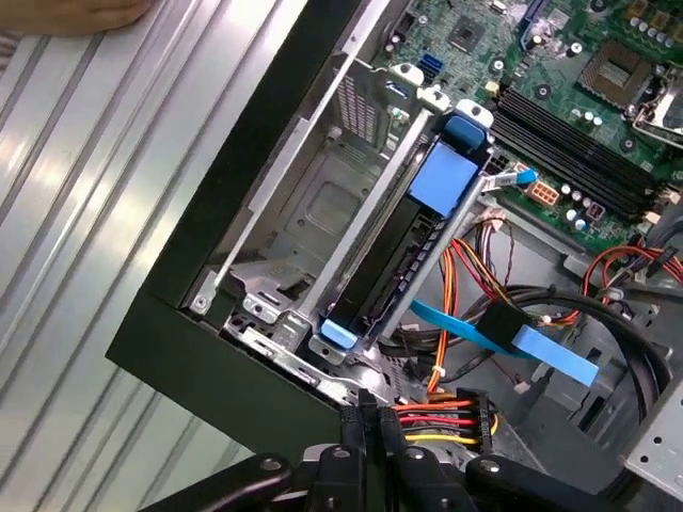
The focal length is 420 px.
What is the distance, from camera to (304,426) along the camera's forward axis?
17.8 cm

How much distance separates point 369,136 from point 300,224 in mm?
91

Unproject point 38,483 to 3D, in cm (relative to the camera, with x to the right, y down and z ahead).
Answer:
(-27.1, 19.9, 37.4)

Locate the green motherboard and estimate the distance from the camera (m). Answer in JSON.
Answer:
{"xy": [555, 86], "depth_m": 0.316}

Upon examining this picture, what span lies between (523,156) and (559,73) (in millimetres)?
69

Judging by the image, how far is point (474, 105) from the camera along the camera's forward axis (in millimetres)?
182

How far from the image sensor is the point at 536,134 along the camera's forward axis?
0.318m

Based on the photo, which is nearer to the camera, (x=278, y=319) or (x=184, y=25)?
(x=278, y=319)

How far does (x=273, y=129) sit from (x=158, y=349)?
10.5 centimetres

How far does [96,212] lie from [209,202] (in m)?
0.242

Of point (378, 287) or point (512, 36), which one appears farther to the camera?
point (512, 36)

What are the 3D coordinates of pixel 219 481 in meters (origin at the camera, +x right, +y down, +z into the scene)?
(-0.027, 0.049, 0.093)

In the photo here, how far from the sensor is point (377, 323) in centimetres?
20.0

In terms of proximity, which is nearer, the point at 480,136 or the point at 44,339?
the point at 480,136

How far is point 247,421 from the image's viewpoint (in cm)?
18.0

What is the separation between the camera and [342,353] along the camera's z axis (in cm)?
19.1

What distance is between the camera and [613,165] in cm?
31.0

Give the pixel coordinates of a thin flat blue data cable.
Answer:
[555, 357]

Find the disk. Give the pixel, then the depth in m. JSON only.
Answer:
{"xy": [400, 268], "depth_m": 0.193}

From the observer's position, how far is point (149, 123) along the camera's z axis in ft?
1.157
